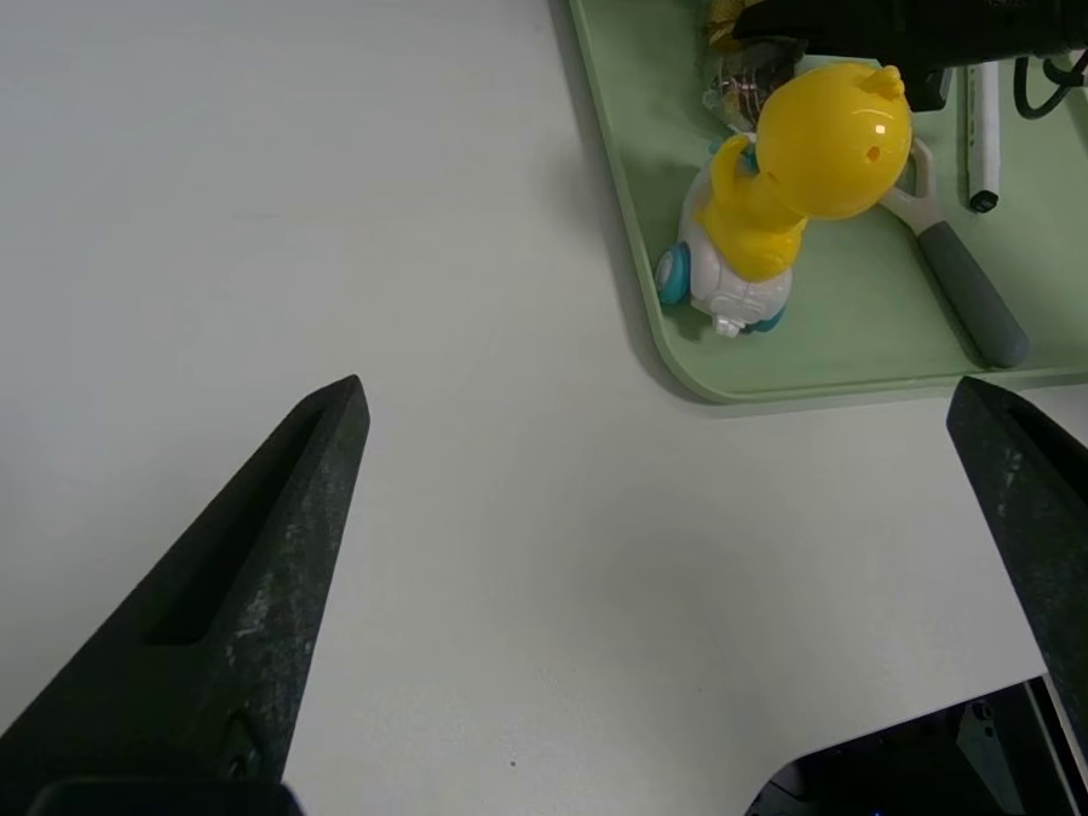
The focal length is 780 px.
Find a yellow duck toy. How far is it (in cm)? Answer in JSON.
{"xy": [818, 171], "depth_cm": 26.6}
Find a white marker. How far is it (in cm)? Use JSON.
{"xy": [990, 187], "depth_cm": 44.7}
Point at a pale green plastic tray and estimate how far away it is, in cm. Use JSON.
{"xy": [867, 338], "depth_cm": 38.6}
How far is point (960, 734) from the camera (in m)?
0.344
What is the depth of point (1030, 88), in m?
0.522
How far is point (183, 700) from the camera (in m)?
0.068
